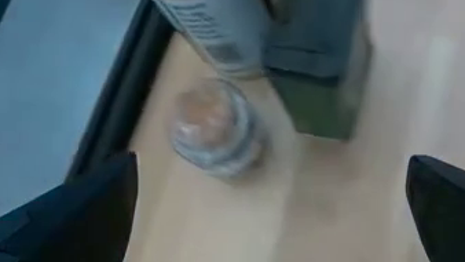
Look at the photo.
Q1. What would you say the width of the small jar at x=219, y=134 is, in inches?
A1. 1.5

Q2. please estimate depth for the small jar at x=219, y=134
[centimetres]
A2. 18.9

